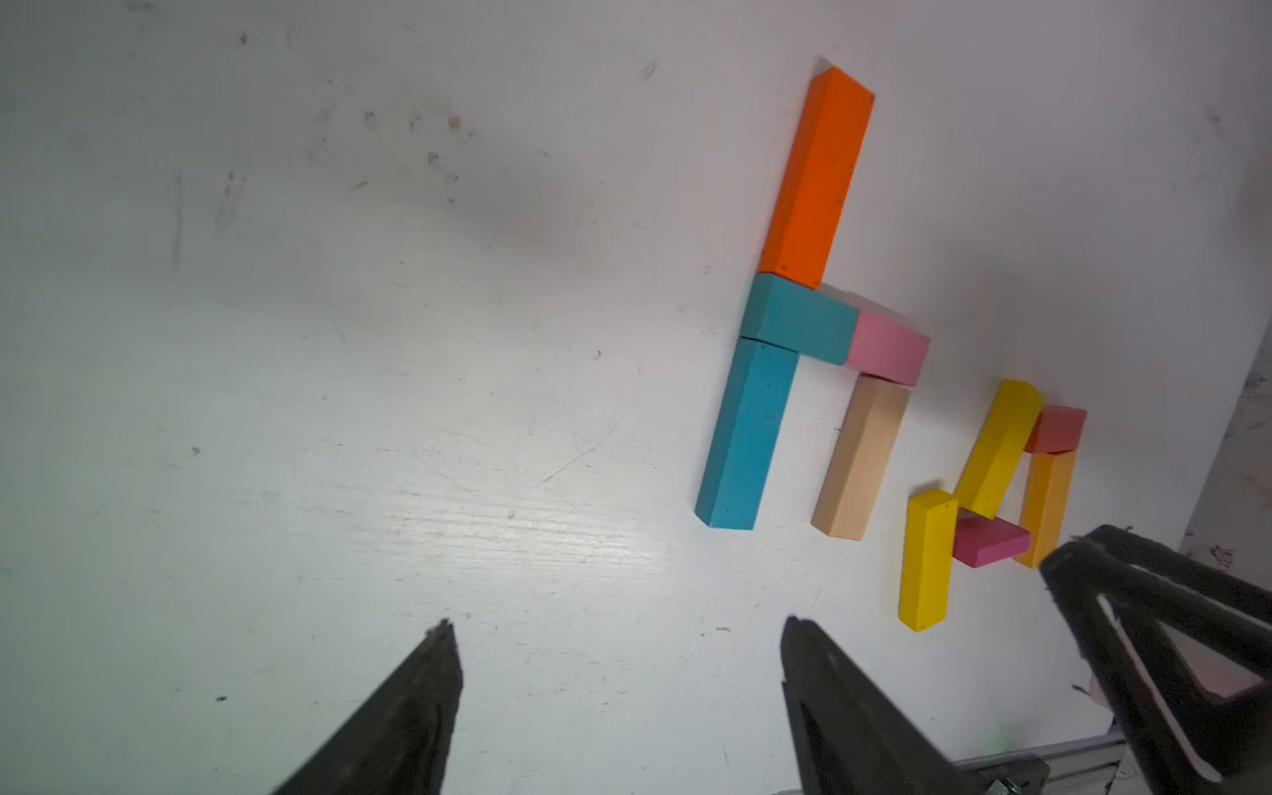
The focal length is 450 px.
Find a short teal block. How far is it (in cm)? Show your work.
Pixel: (757, 390)
Edges: (720, 527), (769, 344)
Size in pixels = sqrt((769 - 720)^2 + (527 - 344)^2) = 189 px
Actual size ≈ 8.9 cm
Depth = focal length * actual size / size in pixels = 450 * 8.9 / 189 = 21.2 cm
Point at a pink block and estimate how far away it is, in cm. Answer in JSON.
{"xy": [890, 349], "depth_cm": 24.5}
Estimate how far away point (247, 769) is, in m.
0.18
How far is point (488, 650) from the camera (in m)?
0.20
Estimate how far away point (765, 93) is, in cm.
20.1
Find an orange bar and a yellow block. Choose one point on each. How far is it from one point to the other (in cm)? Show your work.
Orange bar: at (837, 106), depth ≈ 20.3 cm
Yellow block: at (1017, 404), depth ≈ 29.9 cm
Gap in the image plane ≈ 21.1 cm
Depth gap = 29.9 - 20.3 = 9.6 cm
Distance = sqrt(gap in the image plane^2 + depth gap^2) = sqrt(21.1^2 + 9.6^2) = 23.2 cm
